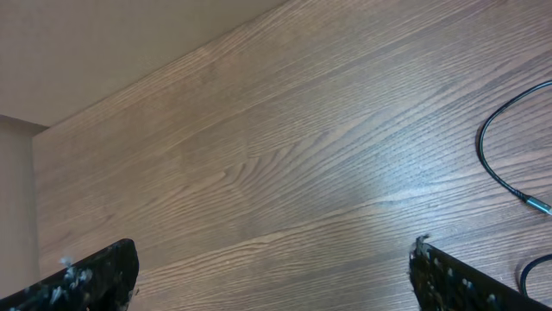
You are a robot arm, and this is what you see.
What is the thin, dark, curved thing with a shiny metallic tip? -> a cable
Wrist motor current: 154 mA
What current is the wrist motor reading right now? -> 154 mA
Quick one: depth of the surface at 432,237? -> 0.366 m
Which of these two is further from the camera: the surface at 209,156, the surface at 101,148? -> The surface at 101,148
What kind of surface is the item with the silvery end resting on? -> a wood-grain surface
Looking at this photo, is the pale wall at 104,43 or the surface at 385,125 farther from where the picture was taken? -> The pale wall at 104,43
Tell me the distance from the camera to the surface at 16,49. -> 0.449 m
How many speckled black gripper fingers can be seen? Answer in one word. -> Two
